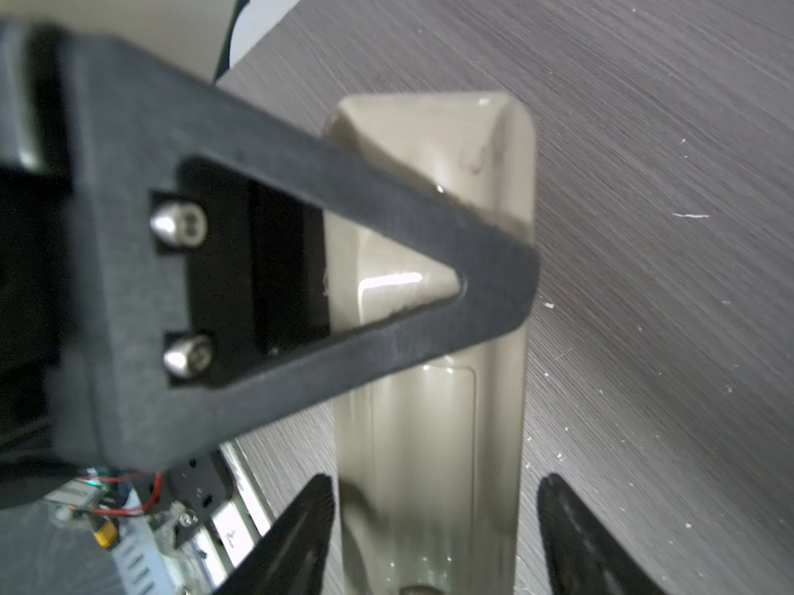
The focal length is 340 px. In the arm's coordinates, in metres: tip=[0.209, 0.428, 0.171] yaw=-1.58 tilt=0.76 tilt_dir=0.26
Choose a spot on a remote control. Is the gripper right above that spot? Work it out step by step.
Remote control: pixel (432, 435)
Spot straight below the gripper: (433, 490)
Offset right in the picture ≈ 0.005 m
Offset up in the picture ≈ 0.016 m
Picture right, in the arm's axes = (cos(yaw), sin(yaw)) = (cos(-1.58), sin(-1.58)) = (-0.009, -1.000)
Picture up, in the arm's axes = (-sin(yaw), cos(yaw)) = (1.000, -0.009)
Move = offset right × picture right + offset up × picture up = 0.005 × (-0.009, -1.000) + 0.016 × (1.000, -0.009) = (0.016, -0.005) m
Target = tip + move = (0.209, 0.428) + (0.016, -0.005) = (0.225, 0.423) m
Length of the move = √(0.016² + (-0.005)²) = 0.017 m
Lined up (within 0.02 m)? 0.017 < 0.02, so yes
